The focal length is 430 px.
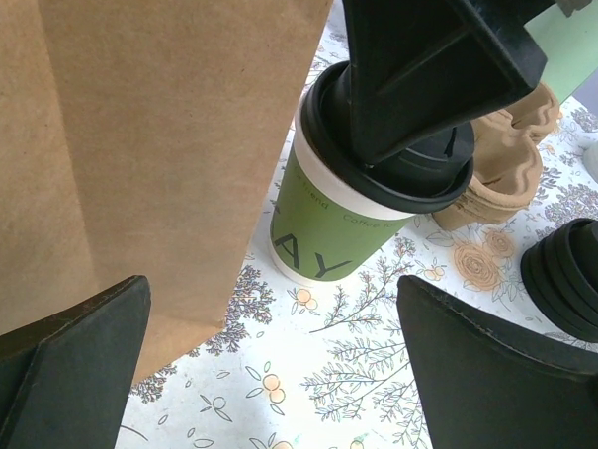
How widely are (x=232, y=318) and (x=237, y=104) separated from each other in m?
0.17

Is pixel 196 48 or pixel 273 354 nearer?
pixel 196 48

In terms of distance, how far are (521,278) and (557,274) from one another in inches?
1.31

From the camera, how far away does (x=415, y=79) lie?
5.63 inches

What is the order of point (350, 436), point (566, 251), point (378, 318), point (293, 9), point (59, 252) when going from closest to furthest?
point (293, 9), point (59, 252), point (350, 436), point (378, 318), point (566, 251)

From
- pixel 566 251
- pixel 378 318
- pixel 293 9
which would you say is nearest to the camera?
pixel 293 9

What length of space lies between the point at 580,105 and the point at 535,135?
11.28 inches

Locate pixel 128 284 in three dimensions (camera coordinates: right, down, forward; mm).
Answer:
(-53, 18, 129)

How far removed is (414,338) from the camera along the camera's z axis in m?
0.13

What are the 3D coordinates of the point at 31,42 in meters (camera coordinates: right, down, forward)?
(-0.053, -0.036, 0.080)

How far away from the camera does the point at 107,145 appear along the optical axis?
110 mm

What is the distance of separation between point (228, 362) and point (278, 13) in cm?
19.6

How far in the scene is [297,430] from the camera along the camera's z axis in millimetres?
230

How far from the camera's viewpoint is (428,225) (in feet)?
1.16

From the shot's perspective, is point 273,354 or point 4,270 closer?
point 4,270

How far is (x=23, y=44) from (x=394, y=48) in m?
0.11

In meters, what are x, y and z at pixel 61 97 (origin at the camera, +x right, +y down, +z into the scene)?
(-0.054, -0.029, 0.095)

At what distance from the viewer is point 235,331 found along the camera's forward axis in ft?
0.82

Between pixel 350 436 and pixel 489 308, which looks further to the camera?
pixel 489 308

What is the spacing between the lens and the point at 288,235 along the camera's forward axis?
0.25 meters

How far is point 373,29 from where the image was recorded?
5.56 inches

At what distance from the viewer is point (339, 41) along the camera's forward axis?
0.49m

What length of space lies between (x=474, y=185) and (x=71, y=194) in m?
0.26
